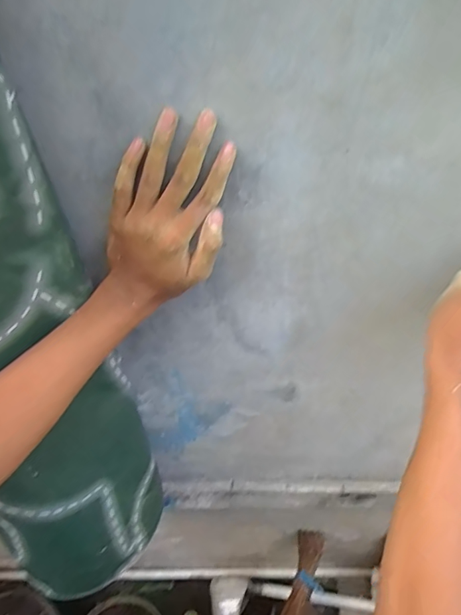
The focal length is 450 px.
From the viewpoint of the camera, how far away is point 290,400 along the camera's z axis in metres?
0.639

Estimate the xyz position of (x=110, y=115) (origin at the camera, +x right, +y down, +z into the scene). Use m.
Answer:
(-0.094, -0.150, 0.359)

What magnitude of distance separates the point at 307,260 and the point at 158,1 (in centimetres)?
25.1

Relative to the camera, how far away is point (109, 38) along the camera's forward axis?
1.053 feet

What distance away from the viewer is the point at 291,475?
2.660 ft

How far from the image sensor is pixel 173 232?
386mm

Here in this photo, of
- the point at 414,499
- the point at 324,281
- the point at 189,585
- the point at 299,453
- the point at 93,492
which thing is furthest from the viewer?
the point at 189,585

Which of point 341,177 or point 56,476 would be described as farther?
point 56,476

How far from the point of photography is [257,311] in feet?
1.679

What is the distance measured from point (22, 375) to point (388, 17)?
0.386m

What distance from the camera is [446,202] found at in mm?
406

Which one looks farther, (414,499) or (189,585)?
(189,585)

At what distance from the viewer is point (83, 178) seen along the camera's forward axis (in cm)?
39.4

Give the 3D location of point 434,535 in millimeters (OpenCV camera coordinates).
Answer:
(155, 173, 340)

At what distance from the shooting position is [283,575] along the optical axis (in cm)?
126.1

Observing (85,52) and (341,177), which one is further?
(341,177)

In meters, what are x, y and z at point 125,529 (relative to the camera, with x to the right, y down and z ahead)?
(-0.142, 0.301, 0.608)

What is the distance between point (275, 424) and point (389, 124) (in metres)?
0.469

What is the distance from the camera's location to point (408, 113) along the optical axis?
349 millimetres

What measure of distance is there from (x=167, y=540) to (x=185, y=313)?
91.6 centimetres

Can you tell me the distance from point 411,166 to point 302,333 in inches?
8.92

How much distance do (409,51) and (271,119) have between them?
10.4cm

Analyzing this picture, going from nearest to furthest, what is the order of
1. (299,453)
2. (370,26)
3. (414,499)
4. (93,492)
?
(370,26), (414,499), (93,492), (299,453)
